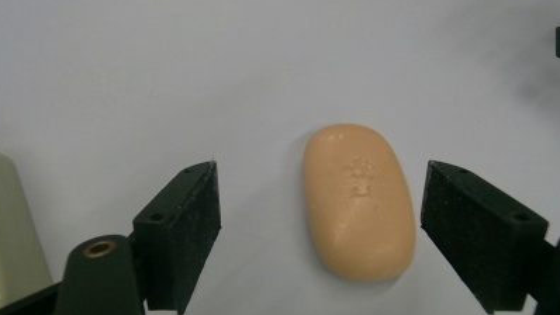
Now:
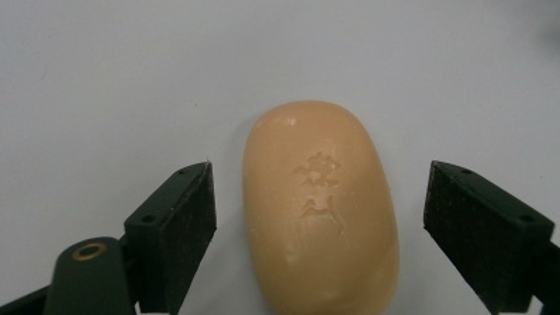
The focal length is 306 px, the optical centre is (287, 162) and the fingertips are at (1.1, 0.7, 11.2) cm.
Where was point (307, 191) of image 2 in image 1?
[353, 181]
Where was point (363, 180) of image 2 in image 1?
[390, 177]
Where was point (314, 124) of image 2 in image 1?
[355, 138]
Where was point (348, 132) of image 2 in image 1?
[379, 145]
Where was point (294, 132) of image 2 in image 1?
[342, 143]
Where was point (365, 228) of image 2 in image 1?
[393, 208]
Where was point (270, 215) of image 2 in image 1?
[327, 196]
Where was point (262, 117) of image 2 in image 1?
[317, 132]
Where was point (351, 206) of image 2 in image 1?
[383, 192]
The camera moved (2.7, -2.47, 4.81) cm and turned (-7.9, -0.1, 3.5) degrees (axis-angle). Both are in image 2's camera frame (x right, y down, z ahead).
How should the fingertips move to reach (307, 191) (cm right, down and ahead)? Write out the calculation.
Match in image 1: (353, 181)
Lens distortion: small
Corrected for the turn = (353, 181) rotated by (7.9, 0.1, -3.5) degrees = (353, 135)
Parallax in y = 135 - 191 = -56 px
Pixels from centre = 135 - 162 = -27 px
Depth = (focal length * move down - pixels from centre * move ahead) / parallax = (306 * (-2.47) - (-27) * 4.81) / (-56) = (-755.82 - (-129.87)) / (-56) = -625.95 / (-56) = 11.2 cm
Right of the camera = (x - centre x) * depth / focal length = (307 - 287) * 11.2 / 306 = 0.7 cm
Down from the camera = (y - centre y) * depth / focal length = (191 - 162) * 11.2 / 306 = 1.1 cm
Offset = (right, down, depth) - fingertips = (0.7, 1.1, 11.2) - (1.1, 0.7, 11.2) = (-0.4, 0.4, 0.0) cm
Between the fingers? yes
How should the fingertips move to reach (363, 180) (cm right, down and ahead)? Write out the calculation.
Match in image 1: (390, 177)
Lens distortion: small
Corrected for the turn = (390, 177) rotated by (7.9, 0.1, -3.5) degrees = (390, 128)
Parallax in y = 128 - 180 = -52 px
Pixels from centre = 128 - 162 = -34 px
Depth = (focal length * move down - pixels from centre * move ahead) / parallax = (306 * (-2.47) - (-34) * 4.81) / (-52) = (-755.82 - (-163.54)) / (-52) = -592.28 / (-52) = 11.4 cm
Right of the camera = (x - centre x) * depth / focal length = (363 - 287) * 11.4 / 306 = 2.8 cm
Down from the camera = (y - centre y) * depth / focal length = (180 - 162) * 11.4 / 306 = 0.7 cm
Offset = (right, down, depth) - fingertips = (2.8, 0.7, 11.4) - (1.1, 0.7, 11.2) = (1.7, 0.0, 0.2) cm
Between the fingers? yes
